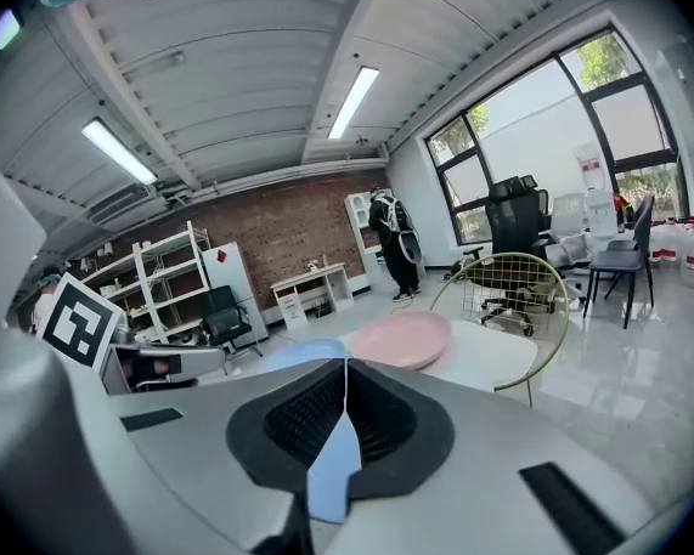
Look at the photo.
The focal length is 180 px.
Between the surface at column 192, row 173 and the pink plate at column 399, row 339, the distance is 3.48 m.
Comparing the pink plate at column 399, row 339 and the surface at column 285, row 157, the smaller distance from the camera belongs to the pink plate at column 399, row 339.
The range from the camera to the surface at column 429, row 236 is 3.37 m.
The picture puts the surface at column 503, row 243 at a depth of 1.28 m.
